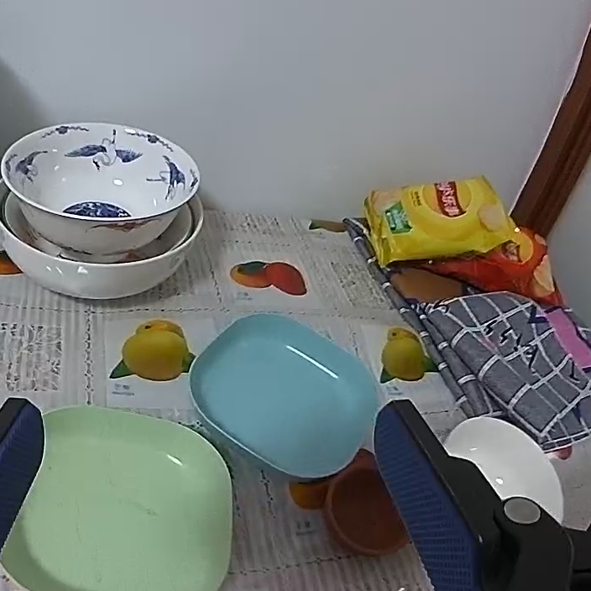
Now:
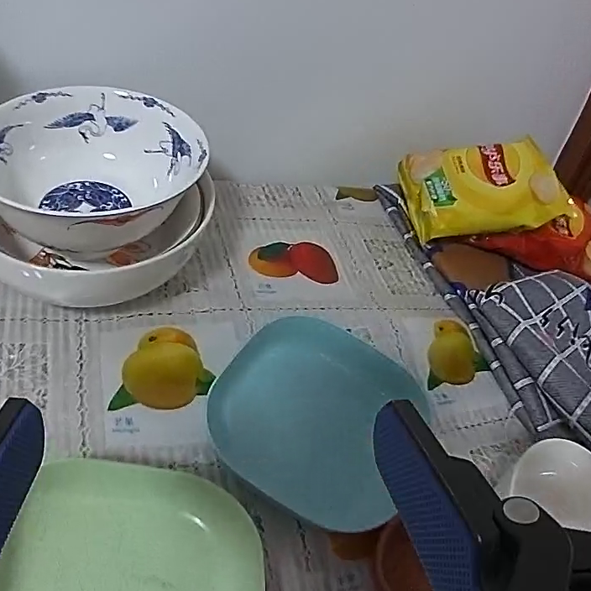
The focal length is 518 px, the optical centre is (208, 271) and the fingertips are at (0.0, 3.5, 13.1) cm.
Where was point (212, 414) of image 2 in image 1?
[194, 385]
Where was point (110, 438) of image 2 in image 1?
[110, 398]
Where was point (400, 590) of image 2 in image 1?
[351, 533]
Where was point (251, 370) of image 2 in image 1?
[226, 354]
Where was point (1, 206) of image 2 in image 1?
[30, 211]
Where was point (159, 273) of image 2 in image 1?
[155, 273]
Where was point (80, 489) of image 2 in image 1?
[84, 432]
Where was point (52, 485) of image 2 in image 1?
[61, 428]
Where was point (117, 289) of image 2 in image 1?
[121, 283]
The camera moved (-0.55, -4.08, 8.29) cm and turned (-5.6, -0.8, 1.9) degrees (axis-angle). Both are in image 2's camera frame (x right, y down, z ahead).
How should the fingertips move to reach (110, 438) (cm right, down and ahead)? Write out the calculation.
In image 1: (110, 398)
Lens distortion: small
Without the rotation = (110, 398) rotated by (5.6, 0.8, -1.9) degrees = (123, 348)
Disparity in y = 348 - 438 = -90 px
Pixels from centre = 348 - 271 = 77 px
Depth = (focal length × move down - pixels from centre × move ahead) / disparity = (518 × (-4.08) - 77 × 8.29) / (-90) = (-2113.44 - 638.33) / (-90) = -2751.77 / (-90) = 30.6 cm
Right of the camera ≈ -6.1 cm
Down from the camera ≈ 10.4 cm
Offset = (right, down, depth) - fingertips = (-6.1, 10.4, 30.6) - (0.0, 3.5, 13.1) = (-6.1, 6.9, 17.5) cm
Would the fingertips close on that exact spot? no
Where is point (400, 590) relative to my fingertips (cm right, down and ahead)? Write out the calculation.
In image 1: (351, 533)
Lens distortion: too large to triangulate
Estimated depth ≈ 23.9 cm
Right of the camera ≈ 11.0 cm
Down from the camera ≈ 18.2 cm
Offset = (right, down, depth) - fingertips = (11.0, 18.2, 23.9) - (0.0, 3.5, 13.1) = (11.0, 14.7, 10.8) cm
Would the fingertips close on that exact spot? no
